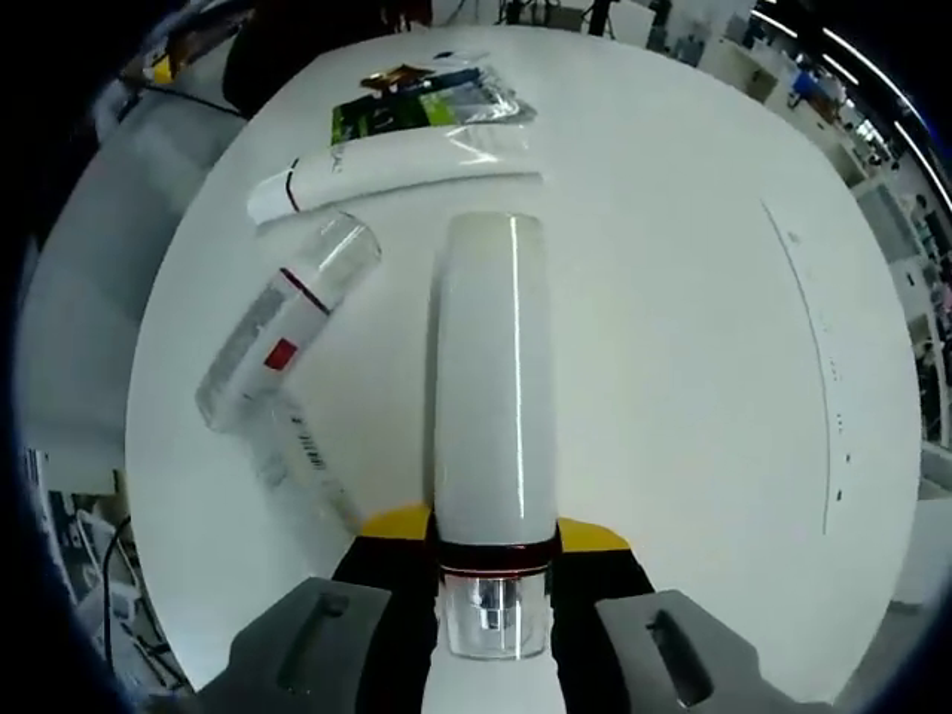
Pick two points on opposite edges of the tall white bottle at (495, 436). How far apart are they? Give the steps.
Actual size ≈ 4.0 cm
Opposite edges: (434, 439), (553, 434)
Size in pixels = √((553 - 434)² + (439 - 434)²) = 119 px
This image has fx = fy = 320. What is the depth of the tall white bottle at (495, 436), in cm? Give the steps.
Depth = focal length × actual size / size in pixels = 320 × 4.0 / 119 = 10.8 cm
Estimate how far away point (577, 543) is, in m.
0.084
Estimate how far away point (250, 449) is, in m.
0.125
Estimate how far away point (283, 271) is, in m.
0.116
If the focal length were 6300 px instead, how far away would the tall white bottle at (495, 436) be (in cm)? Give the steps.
Depth = focal length × actual size / size in pixels = 6300 × 4.0 / 119 = 211.8 cm
